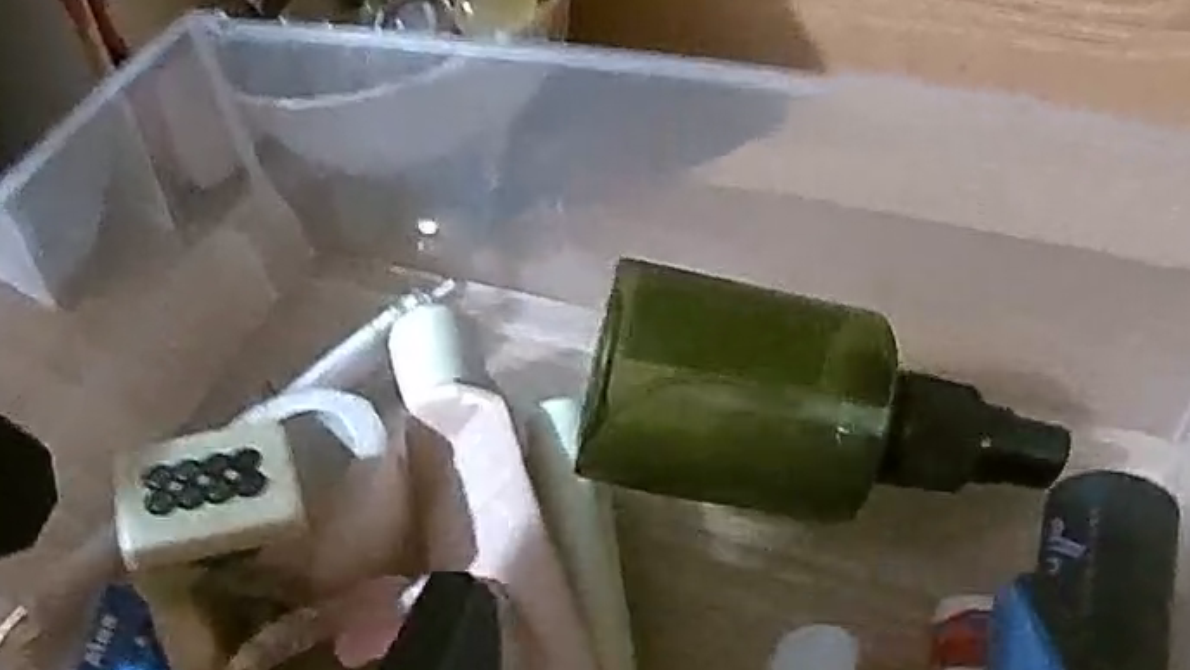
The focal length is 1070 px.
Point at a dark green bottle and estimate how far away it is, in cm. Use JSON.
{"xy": [723, 393], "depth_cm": 18.7}
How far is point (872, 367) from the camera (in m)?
0.19
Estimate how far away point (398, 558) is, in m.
0.20
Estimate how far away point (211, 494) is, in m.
0.17
